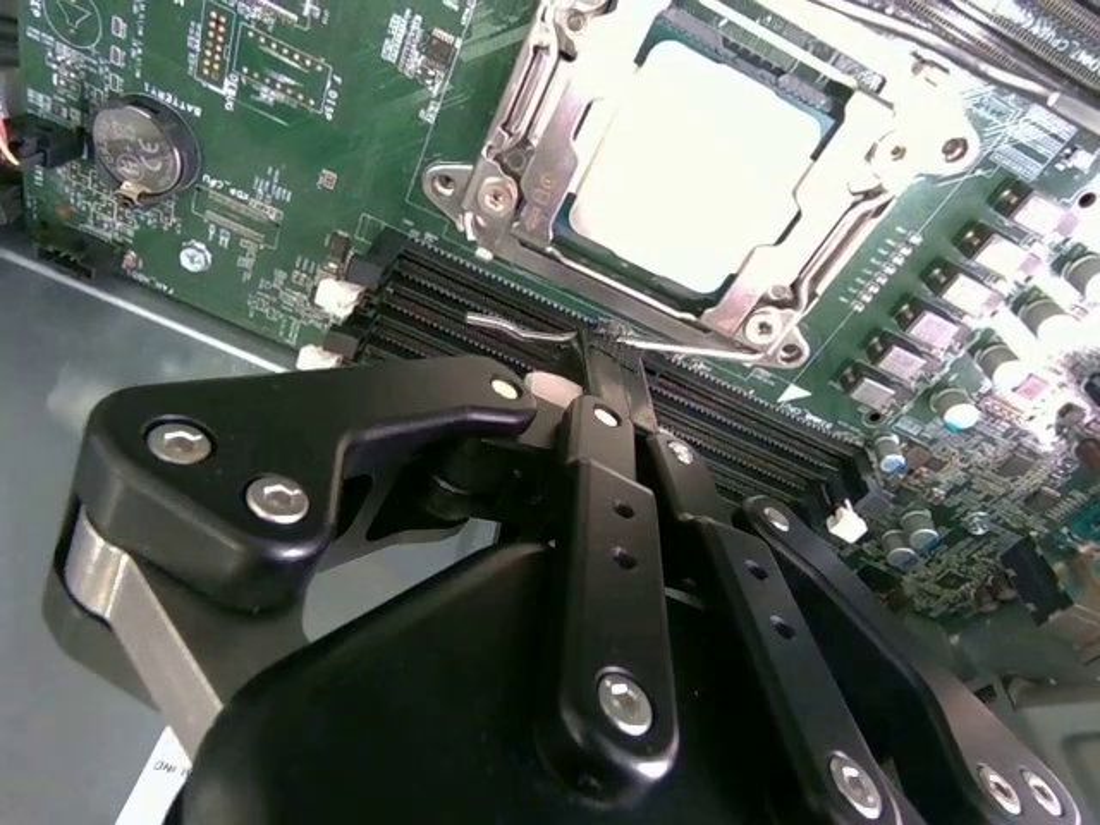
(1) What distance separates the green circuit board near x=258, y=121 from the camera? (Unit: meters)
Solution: 0.152m
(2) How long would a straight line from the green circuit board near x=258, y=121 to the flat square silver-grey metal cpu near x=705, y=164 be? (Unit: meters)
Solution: 0.100m
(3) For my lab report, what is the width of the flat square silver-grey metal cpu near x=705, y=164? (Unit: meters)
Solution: 0.044m
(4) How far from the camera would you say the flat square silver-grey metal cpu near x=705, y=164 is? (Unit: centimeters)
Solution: 14.0cm
